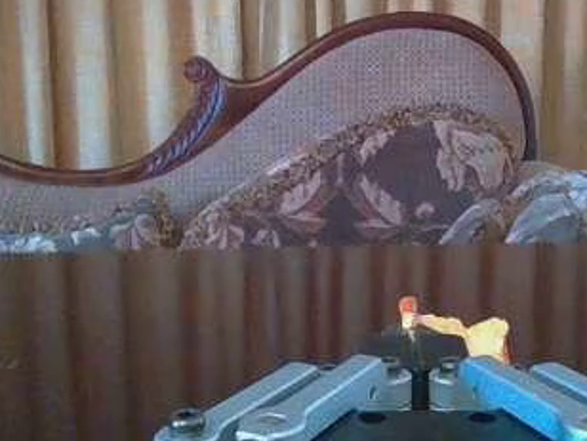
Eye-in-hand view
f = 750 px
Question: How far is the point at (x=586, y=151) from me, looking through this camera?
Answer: 92.6 in

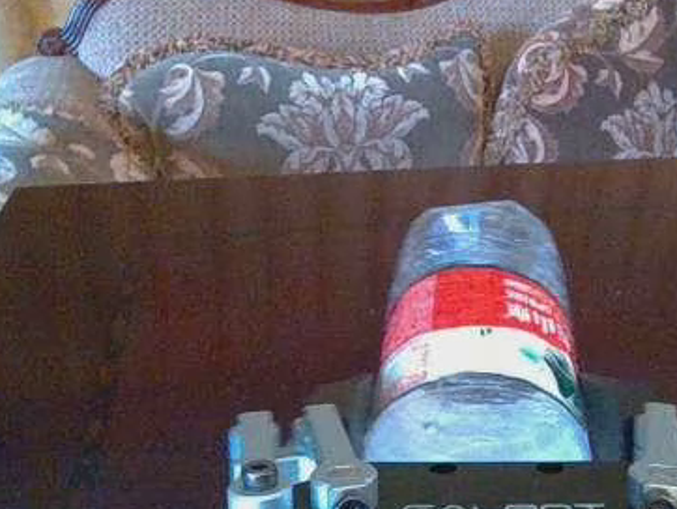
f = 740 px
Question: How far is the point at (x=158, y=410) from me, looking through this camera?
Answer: 11.0 in

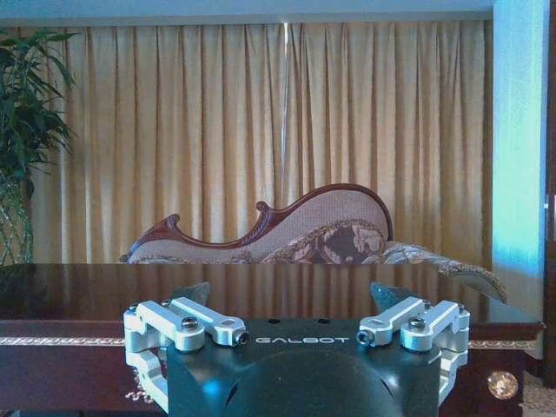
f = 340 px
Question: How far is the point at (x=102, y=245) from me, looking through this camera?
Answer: 106.3 in

